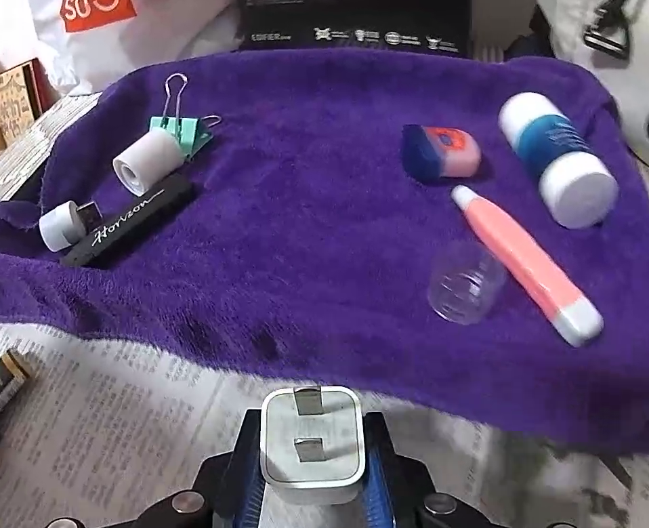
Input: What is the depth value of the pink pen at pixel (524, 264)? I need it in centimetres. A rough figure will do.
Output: 15 centimetres
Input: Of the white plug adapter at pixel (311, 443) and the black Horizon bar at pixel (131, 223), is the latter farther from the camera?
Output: yes
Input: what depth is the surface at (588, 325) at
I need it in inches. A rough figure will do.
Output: 5 inches
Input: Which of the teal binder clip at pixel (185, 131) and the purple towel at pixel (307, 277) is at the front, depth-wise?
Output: the purple towel
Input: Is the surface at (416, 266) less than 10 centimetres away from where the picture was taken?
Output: no
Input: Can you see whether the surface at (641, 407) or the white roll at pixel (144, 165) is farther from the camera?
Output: the white roll at pixel (144, 165)
